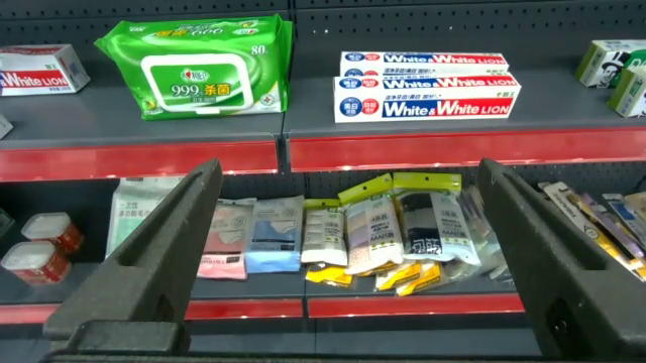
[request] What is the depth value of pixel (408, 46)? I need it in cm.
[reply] Around 58.9 cm.
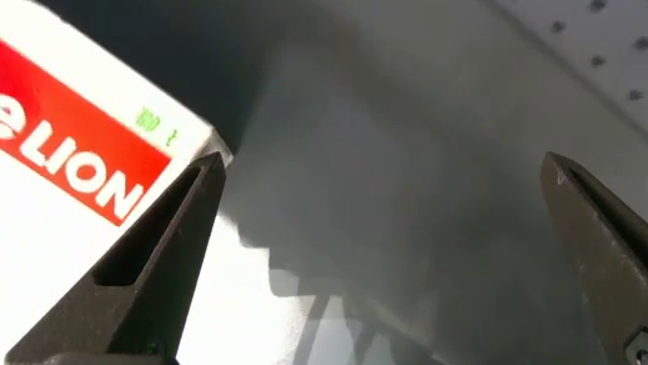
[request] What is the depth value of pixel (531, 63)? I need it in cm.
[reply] Around 21.3 cm.
